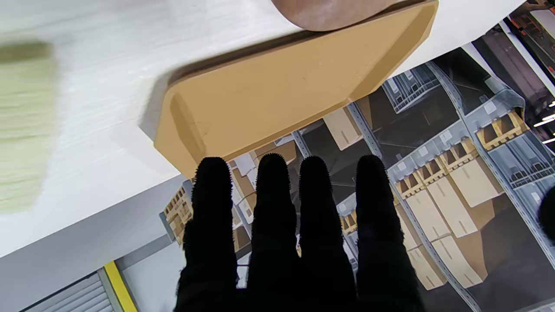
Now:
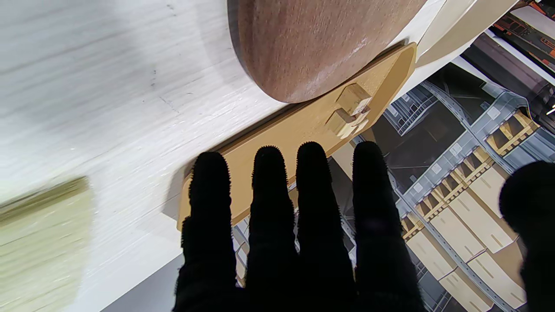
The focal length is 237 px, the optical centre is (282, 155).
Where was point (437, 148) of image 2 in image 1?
[428, 132]
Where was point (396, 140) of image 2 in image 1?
[391, 116]
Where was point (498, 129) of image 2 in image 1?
[490, 124]
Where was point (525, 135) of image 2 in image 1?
[514, 135]
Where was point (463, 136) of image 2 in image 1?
[455, 124]
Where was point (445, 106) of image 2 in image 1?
[445, 92]
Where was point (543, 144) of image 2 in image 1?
[527, 146]
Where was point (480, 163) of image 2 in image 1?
[465, 153]
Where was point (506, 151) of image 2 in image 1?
[492, 146]
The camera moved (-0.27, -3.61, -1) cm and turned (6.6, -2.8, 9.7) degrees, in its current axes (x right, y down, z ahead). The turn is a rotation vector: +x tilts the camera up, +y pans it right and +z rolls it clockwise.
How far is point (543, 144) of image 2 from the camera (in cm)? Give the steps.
Same point in image 1: (527, 146)
Lens distortion: too large to triangulate
Estimated depth ~ 48.8 cm
